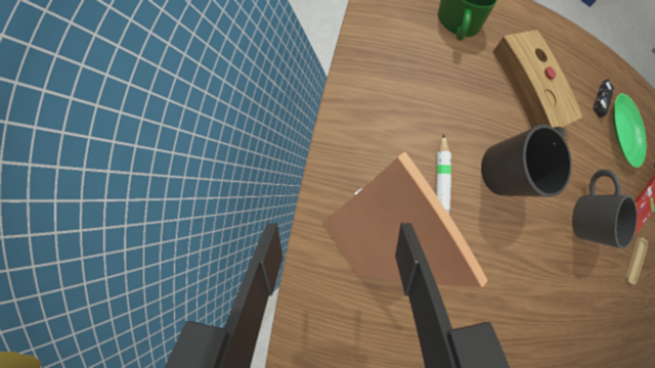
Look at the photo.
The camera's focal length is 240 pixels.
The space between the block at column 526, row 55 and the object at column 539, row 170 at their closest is 8 millimetres.
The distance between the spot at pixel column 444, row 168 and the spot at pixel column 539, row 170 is 125 millimetres.
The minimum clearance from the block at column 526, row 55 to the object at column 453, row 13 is 34 millimetres.
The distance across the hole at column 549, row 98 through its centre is 26 millimetres.
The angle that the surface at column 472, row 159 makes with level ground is 0 degrees.
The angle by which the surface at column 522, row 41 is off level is 0 degrees.
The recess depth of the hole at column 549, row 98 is 4 millimetres.
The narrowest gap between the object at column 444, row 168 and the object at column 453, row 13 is 134 millimetres.
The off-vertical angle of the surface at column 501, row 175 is 0 degrees.
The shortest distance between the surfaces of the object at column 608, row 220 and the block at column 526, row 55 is 78 millimetres.
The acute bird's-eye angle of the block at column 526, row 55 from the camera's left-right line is 70 degrees.
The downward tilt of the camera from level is 78 degrees.
